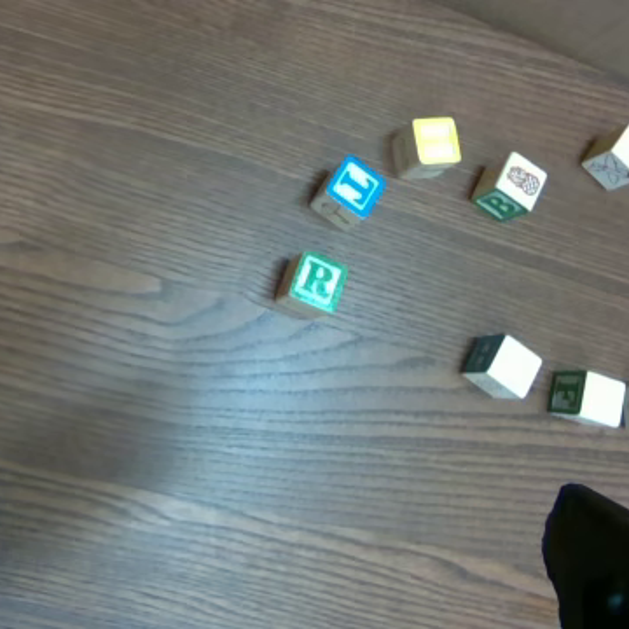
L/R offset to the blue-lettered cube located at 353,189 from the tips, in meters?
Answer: Right: 0.067m
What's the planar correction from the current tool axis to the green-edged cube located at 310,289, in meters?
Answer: Right: 0.039m / down: 0.060m
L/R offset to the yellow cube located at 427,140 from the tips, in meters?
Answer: Right: 0.117m
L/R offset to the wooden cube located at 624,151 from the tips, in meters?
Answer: Right: 0.267m
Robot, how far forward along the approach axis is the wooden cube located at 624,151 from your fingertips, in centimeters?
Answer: 33.6cm
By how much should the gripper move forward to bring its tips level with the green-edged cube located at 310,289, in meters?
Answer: 0.234m
